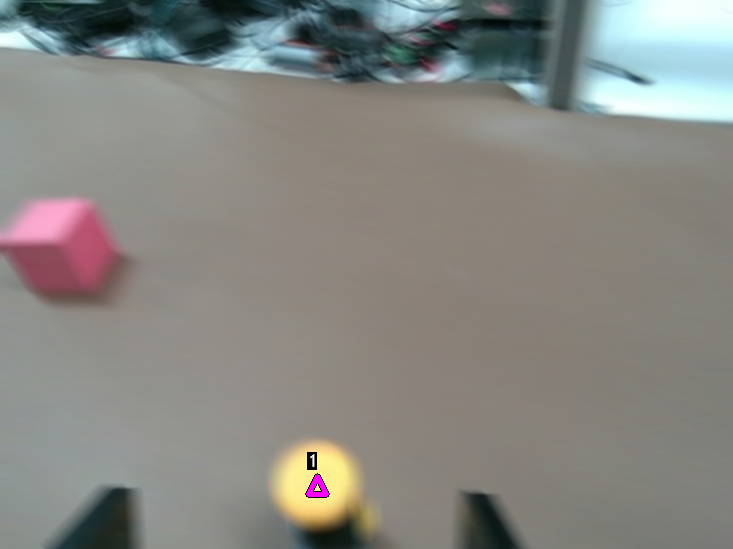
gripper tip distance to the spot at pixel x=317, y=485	8.7 centimeters
